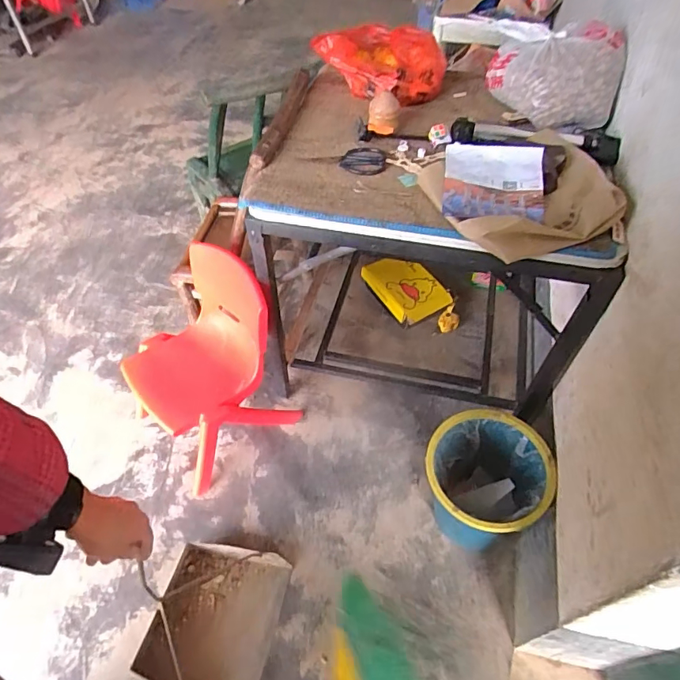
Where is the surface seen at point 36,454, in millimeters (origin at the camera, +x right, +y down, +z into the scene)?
(-257, 97, 403)

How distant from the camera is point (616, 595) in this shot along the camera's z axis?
618 mm

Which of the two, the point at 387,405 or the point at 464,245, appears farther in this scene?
the point at 387,405

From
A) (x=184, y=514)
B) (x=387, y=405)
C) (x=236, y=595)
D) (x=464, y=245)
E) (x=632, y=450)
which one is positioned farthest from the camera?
(x=387, y=405)

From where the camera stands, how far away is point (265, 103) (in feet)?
4.395

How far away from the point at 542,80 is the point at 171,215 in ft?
5.302

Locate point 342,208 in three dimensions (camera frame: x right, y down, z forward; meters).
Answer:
(0.005, -0.240, 0.867)

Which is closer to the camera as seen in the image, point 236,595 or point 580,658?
point 580,658

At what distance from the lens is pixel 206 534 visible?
3.816 ft

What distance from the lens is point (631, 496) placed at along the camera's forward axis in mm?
620

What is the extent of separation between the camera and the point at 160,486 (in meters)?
1.270

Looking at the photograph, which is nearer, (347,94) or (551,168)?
(551,168)

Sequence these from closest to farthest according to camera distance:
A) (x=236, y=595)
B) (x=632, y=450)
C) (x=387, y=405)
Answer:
(x=632, y=450), (x=236, y=595), (x=387, y=405)

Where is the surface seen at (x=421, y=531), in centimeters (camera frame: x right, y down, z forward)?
(19.8, 46.8, 116.3)

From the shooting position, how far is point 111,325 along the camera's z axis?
5.359 feet

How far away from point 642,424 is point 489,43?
6.815 ft

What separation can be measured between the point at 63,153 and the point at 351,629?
256.5cm

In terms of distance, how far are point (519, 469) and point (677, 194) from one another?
61.0 centimetres

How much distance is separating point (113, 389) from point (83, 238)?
861 millimetres

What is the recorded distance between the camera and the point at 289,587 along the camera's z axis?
1.097 meters

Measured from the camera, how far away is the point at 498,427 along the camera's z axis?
1059mm

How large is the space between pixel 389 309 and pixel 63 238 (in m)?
1.350

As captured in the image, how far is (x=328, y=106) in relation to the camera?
1.126m
